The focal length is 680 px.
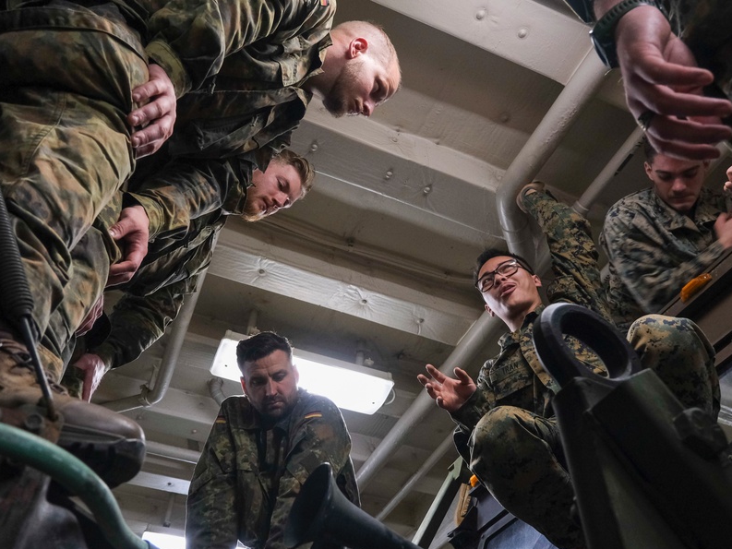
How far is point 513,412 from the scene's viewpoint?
215cm

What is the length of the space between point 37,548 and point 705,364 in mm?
1800

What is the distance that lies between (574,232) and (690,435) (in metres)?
2.44

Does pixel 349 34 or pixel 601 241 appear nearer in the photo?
pixel 349 34

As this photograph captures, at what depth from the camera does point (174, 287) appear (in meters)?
2.80

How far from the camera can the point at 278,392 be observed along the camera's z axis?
9.99 feet

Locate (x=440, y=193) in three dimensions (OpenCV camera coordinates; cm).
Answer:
(42, -45, 382)

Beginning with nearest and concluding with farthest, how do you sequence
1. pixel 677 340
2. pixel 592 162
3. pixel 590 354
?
pixel 677 340
pixel 590 354
pixel 592 162

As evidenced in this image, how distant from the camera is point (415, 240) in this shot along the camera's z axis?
14.1 feet

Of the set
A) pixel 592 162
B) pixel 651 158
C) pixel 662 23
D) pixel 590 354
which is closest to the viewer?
pixel 662 23

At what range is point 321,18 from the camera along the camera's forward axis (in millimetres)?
2154

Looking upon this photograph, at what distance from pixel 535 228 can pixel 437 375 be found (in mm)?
1416

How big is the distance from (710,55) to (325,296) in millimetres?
3283

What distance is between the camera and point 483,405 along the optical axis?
2.73 meters

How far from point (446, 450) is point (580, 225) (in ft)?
8.06

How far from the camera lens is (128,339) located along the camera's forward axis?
8.47ft

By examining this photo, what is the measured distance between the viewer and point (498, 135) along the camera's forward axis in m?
3.75

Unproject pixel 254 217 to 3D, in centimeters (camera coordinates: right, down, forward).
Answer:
(-50, -26, 306)

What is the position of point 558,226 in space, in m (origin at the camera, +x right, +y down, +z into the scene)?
(0.90, -0.22, 3.20)

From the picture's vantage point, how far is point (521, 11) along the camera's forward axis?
10.2ft

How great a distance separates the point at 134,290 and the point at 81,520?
5.66 ft

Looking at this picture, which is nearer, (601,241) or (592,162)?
(601,241)

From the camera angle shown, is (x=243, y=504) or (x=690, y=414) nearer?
(x=690, y=414)
